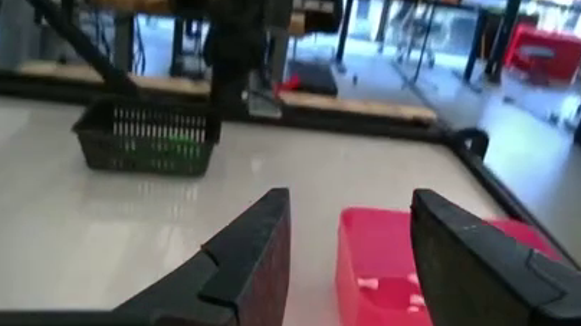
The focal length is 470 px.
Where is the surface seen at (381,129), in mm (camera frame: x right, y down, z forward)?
(147, -54, 745)

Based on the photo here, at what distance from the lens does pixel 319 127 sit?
0.735 metres

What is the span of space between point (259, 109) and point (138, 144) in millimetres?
239

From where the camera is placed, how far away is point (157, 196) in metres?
0.509

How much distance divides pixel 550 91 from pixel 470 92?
0.703 metres

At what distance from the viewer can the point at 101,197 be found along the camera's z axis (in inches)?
19.41

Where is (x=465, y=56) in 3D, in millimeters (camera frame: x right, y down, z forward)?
(1467, -892, 3811)

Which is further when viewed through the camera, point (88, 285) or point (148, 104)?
point (148, 104)

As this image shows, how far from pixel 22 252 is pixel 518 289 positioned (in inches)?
16.95

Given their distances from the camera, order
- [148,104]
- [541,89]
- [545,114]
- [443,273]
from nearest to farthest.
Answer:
[443,273] → [148,104] → [545,114] → [541,89]

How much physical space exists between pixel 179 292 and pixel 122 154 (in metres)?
0.493

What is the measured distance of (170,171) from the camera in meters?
0.543

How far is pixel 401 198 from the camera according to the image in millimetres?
571

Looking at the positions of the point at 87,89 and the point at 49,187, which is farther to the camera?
the point at 87,89

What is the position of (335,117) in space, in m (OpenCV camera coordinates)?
(0.074, -0.075, 0.758)

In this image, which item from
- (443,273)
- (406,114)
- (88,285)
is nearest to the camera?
(443,273)

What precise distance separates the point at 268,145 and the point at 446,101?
3.099m

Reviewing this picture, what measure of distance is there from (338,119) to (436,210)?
26.06 inches

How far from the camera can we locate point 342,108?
0.811m

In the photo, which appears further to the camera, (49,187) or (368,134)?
(368,134)

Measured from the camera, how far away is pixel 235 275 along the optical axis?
0.069m

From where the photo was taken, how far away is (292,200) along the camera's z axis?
0.536m

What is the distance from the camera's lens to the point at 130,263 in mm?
409
